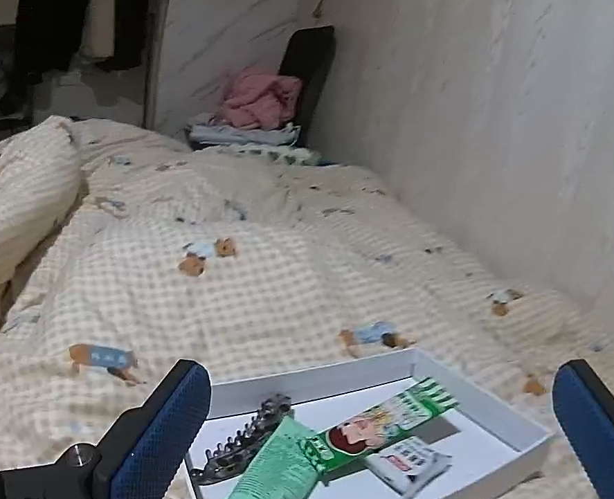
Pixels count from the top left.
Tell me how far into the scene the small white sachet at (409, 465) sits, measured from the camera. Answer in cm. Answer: ~28.2 cm
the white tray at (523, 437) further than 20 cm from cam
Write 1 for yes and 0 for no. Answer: 1
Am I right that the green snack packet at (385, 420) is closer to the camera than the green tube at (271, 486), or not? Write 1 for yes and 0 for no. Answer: 0
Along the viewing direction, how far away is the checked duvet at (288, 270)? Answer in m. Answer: ~0.519 m
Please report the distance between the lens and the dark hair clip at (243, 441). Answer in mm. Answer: ~313 mm
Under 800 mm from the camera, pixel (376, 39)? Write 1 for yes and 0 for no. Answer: 0
